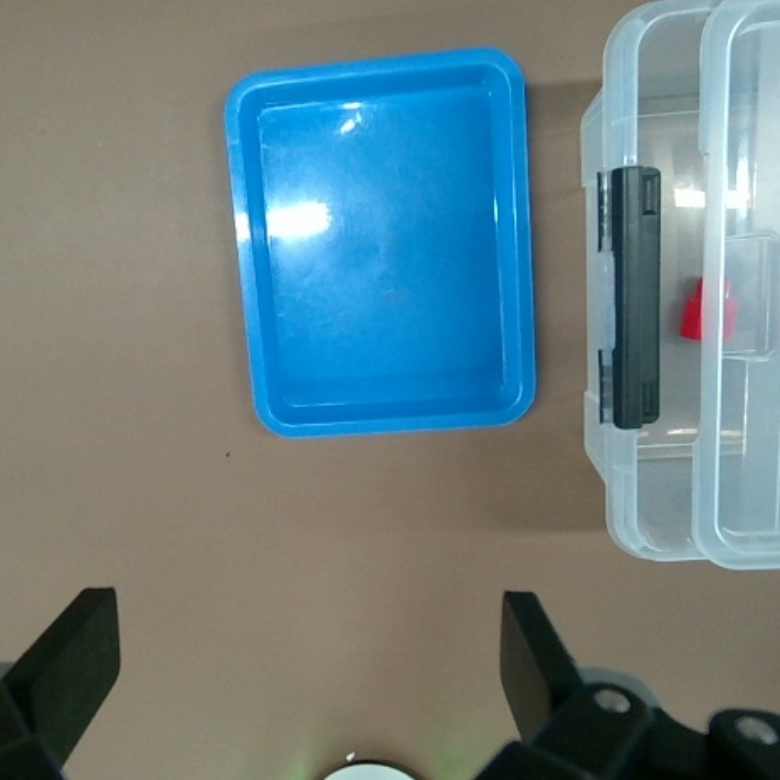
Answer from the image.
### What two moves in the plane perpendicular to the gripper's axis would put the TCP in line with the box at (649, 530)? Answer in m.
Shift 0.237 m to the right and 0.077 m down.

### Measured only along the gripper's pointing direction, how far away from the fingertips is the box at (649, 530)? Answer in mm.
Around 322 mm forward.

